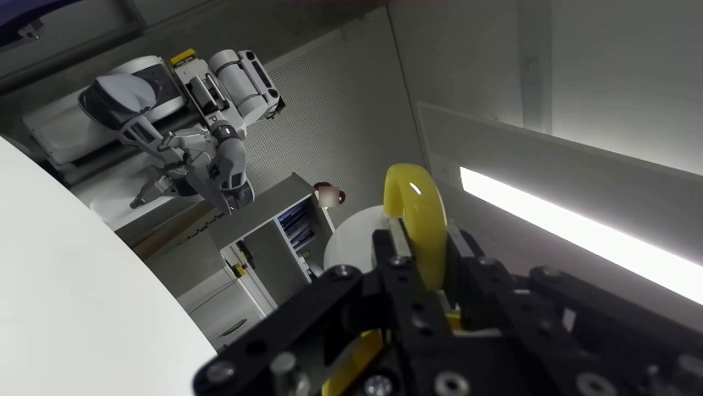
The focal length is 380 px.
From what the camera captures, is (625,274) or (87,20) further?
(87,20)

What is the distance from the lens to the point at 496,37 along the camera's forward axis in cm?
224.8

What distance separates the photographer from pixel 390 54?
9.927 feet

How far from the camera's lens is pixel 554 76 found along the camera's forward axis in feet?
6.773

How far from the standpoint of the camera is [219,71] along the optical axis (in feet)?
5.805

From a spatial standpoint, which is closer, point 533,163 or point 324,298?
point 324,298

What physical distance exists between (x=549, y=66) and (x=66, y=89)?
2731 mm

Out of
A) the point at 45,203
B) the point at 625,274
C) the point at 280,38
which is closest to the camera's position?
the point at 45,203

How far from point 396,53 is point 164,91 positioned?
196.0 centimetres

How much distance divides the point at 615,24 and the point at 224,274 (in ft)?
7.636

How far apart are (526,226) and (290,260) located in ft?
5.484

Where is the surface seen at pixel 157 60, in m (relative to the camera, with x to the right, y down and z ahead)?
(-0.836, -0.606, 1.667)

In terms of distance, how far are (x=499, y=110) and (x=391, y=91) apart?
929 mm

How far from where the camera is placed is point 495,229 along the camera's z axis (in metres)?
2.942

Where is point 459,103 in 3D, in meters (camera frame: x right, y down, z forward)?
(0.846, -0.695, 2.788)

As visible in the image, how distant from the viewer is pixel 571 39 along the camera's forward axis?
1.888m

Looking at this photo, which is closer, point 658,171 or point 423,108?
point 658,171

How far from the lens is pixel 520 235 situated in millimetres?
2698

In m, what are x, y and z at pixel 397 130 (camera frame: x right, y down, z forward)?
(0.444, -0.570, 3.205)

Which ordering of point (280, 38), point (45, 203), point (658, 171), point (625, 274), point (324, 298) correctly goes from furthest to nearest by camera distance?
point (280, 38) > point (625, 274) > point (658, 171) > point (45, 203) > point (324, 298)

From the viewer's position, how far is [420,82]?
10.034 feet

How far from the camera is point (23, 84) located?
2103mm

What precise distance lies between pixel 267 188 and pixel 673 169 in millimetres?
2319
